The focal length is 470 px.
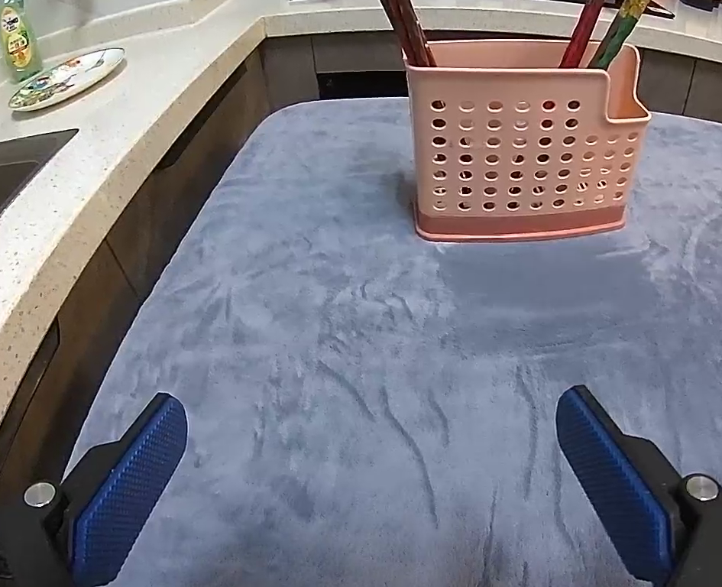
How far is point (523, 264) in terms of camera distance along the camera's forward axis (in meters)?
0.344

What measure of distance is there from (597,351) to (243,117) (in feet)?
2.032

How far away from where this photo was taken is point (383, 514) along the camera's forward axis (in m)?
0.235

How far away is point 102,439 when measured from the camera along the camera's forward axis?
0.900ft

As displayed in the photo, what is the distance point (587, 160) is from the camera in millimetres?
309

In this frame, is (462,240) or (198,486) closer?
(198,486)

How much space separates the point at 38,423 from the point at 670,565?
398 mm

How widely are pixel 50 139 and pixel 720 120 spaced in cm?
113.6

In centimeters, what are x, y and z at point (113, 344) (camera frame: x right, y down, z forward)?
(-24.0, 5.3, 41.1)

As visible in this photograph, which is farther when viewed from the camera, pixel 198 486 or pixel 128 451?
pixel 198 486

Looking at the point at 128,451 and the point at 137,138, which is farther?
the point at 137,138

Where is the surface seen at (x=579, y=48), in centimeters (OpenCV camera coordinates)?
(16.5, -18.1, 29.0)

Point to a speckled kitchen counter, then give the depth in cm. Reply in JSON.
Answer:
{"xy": [183, 51], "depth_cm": 58.5}

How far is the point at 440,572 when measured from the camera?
0.209m

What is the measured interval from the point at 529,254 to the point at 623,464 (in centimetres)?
28.9

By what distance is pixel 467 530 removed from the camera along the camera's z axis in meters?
0.223

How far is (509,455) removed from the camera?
24.8 centimetres

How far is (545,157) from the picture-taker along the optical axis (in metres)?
0.312
